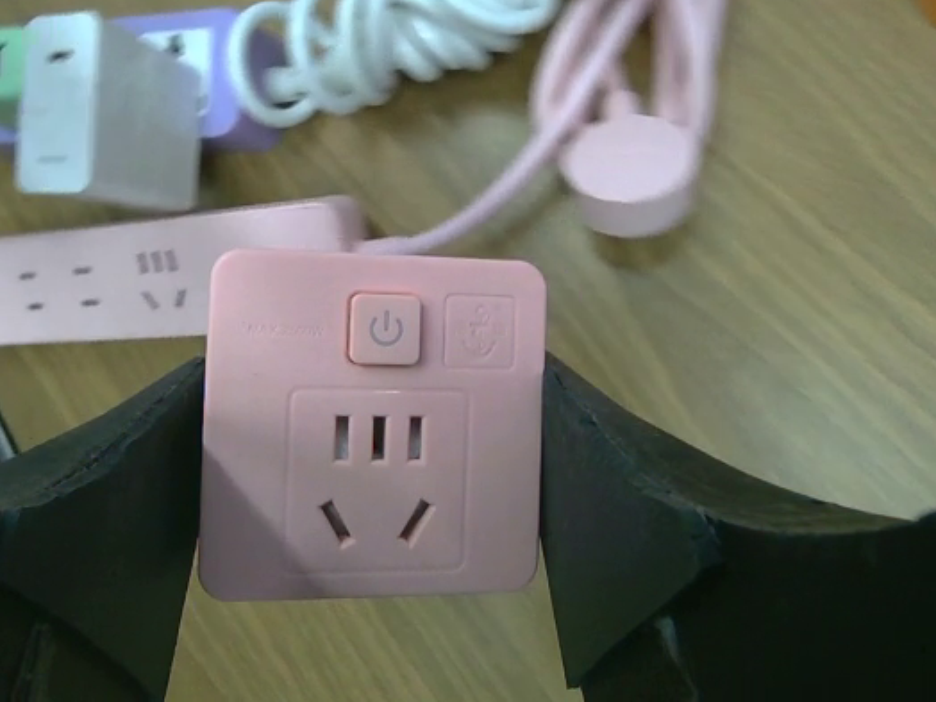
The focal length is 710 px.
Rotate this picture by 180°. Which side is the white adapter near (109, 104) on relative to the pink square socket block near (370, 408), left or right?

right

If the robot must leave behind whichever item appears nearer the bottom of the photo, which of the pink square socket block near (370, 408) or the white adapter does it take?

the white adapter

If the arm adds an item to the left end of the row formed by the white adapter and the pink square socket block near (370, 408), which one does it go next to, the white adapter or the pink square socket block near (370, 408)?

the white adapter

Would an on-camera flash light the white adapter more strongly than the pink square socket block near (370, 408)?

no

To stretch a string straight from the camera to one object, which needs the shorter string, the white adapter or the pink square socket block near (370, 408)?

the pink square socket block

